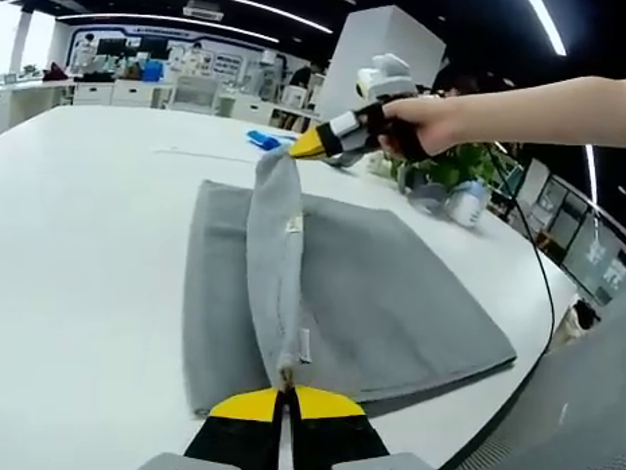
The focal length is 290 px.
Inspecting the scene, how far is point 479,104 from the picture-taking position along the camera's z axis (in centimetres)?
23.6

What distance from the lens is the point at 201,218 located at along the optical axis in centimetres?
29.2

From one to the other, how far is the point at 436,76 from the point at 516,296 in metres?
4.13

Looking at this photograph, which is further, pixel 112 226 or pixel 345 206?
pixel 345 206

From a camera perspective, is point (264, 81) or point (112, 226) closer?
point (112, 226)

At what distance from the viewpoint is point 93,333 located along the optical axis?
0.13m

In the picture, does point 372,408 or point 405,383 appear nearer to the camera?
point 372,408

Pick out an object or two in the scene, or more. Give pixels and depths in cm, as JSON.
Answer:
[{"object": "plant", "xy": [448, 173], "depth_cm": 72.4}, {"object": "white table", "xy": [51, 280], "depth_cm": 14.3}, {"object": "grey towel", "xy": [374, 300], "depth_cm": 27.1}]

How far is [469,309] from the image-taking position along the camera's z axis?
33.1 centimetres

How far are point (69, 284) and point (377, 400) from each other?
23.9cm

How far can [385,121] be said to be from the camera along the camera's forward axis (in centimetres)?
32.0

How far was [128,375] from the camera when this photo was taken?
0.12 m

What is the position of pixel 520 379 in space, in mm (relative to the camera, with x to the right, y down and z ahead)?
(247, 160, 235)

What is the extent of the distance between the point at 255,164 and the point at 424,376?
0.48m

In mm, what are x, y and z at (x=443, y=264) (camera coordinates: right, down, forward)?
(215, 45, 433)

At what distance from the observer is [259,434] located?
0.228ft

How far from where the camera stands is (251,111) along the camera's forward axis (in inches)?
102.75

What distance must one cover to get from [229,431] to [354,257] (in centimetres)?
28.0
